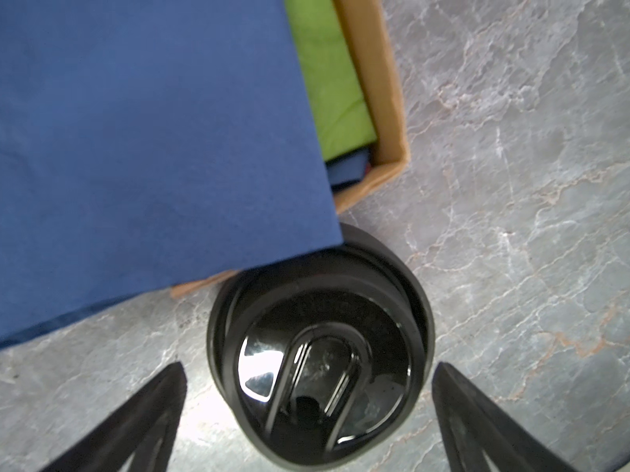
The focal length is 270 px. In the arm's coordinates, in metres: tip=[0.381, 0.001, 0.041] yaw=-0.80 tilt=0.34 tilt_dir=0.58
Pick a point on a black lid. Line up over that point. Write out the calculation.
Black lid: at (319, 311)
Where the gripper would land: (305, 376)
Error right in the image ≈ 0.004 m
Error up in the image ≈ 0.024 m
Image right, in the arm's axes = (cos(yaw), sin(yaw)) = (cos(-0.80), sin(-0.80)) = (0.697, -0.717)
Image up, in the arm's axes = (-sin(yaw), cos(yaw)) = (0.717, 0.697)
Move = error right × image right + error up × image up = 0.004 × (0.697, -0.717) + 0.024 × (0.717, 0.697) = (0.020, 0.014) m
Target = tip + move = (0.381, 0.001) + (0.020, 0.014) = (0.401, 0.015) m
Distance to move = √(0.020² + 0.014²) = 0.024 m
Already lined up (within 0.02 m)? 0.024 ≥ 0.02, so no
